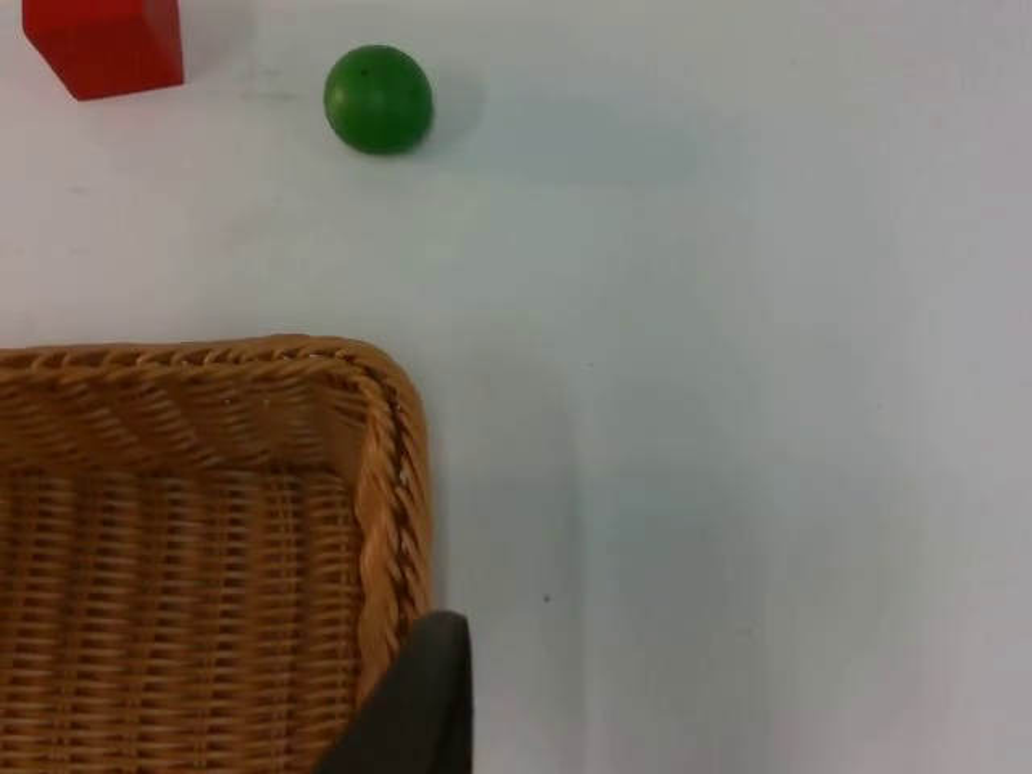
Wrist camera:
Question: Is the breadth of the green ball smaller than 3 cm?
Answer: Nope

Question: How far back from the lens is the green ball, in cm?
Answer: Looks like 40.2 cm.

Question: Looking at this photo, what's the depth of the red cube, in cm?
Answer: Around 41.5 cm.

